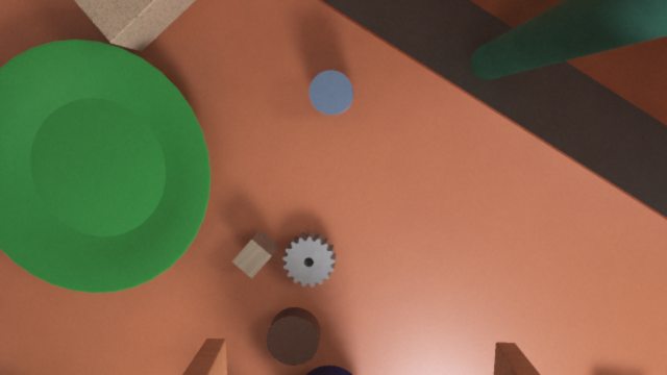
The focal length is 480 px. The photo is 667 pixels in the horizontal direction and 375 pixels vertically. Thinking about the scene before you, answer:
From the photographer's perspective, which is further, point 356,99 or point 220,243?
point 220,243

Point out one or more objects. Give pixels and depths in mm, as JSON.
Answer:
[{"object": "cylinder", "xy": [330, 93], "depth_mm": 369}, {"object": "gear", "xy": [305, 265], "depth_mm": 414}, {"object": "block", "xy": [255, 253], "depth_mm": 398}, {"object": "plate", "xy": [97, 167], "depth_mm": 426}]

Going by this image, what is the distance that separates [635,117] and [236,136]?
3.968 ft

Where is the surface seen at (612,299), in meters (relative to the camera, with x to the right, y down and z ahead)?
(0.243, 0.097, 0.421)

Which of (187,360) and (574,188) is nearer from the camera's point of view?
(574,188)

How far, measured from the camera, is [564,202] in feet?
1.35

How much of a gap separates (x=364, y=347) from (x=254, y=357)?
0.10 m

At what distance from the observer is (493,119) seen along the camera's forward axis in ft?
1.32

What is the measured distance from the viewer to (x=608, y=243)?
41.3cm

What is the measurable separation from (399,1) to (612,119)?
0.63 m

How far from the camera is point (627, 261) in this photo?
0.41 metres

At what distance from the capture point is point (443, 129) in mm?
407

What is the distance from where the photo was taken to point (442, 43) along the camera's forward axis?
1.25 meters

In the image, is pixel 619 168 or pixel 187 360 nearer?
pixel 187 360

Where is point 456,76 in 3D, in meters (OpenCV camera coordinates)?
(0.322, -0.290, 1.263)

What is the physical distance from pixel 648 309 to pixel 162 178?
0.44 metres

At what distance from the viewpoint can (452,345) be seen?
17.17 inches

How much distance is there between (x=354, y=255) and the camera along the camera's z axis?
429 mm
